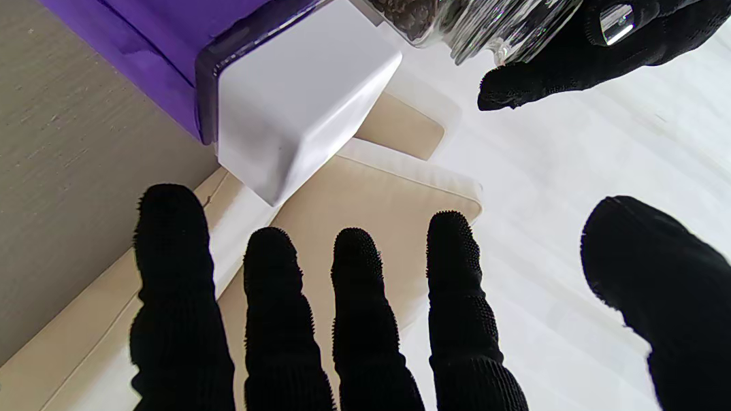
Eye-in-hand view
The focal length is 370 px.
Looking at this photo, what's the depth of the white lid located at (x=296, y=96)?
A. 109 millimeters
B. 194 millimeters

A. 109 millimeters

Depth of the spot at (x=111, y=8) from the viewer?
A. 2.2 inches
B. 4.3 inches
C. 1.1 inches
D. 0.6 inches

B. 4.3 inches

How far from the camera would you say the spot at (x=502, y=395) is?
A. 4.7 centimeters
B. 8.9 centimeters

B. 8.9 centimeters

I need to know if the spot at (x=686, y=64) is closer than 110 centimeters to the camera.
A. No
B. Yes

B. Yes

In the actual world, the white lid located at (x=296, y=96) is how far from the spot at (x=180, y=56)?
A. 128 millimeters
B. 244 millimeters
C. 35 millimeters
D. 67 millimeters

C. 35 millimeters

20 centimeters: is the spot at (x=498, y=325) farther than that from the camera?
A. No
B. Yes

B. Yes

